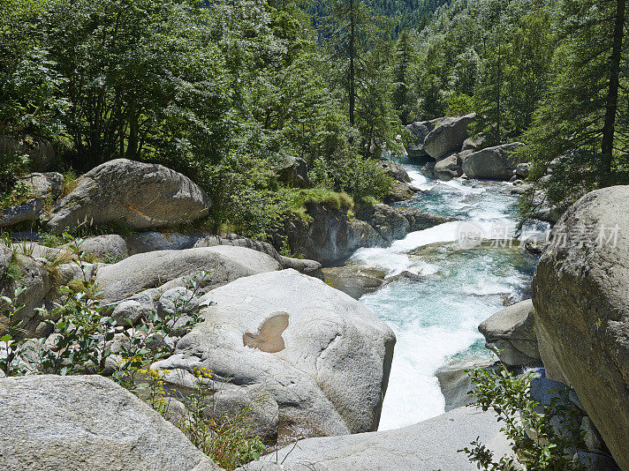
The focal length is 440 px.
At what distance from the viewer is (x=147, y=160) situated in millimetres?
10509

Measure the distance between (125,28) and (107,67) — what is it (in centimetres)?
101

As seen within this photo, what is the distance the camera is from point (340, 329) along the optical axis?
608cm

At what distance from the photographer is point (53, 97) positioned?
26.6ft

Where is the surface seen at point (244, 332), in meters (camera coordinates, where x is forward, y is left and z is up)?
(5.66, 0.90, -1.25)

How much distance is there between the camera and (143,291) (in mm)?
6527

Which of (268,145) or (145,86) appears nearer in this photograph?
(145,86)

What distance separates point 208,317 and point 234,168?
22.0 ft

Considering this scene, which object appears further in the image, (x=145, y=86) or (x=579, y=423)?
(x=145, y=86)

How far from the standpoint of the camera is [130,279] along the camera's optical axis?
671cm

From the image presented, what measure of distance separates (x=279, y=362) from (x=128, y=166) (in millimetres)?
5424

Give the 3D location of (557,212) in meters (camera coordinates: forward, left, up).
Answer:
(16.42, -8.78, 0.85)

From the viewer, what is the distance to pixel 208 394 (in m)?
4.65

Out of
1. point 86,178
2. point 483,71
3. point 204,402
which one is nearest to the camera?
point 204,402

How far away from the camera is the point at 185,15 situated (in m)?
10.4

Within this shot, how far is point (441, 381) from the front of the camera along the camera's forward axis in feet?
28.3

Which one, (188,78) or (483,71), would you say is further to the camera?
(483,71)

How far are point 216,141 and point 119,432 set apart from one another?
9376 millimetres

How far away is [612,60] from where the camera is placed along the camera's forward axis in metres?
13.8

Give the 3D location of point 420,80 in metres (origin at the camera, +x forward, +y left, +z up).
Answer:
(47.86, -11.33, 16.55)

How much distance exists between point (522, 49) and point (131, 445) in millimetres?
40323

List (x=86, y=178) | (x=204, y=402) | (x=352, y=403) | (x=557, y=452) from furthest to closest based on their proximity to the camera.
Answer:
1. (x=86, y=178)
2. (x=352, y=403)
3. (x=204, y=402)
4. (x=557, y=452)

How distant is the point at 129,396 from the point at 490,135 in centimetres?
3546
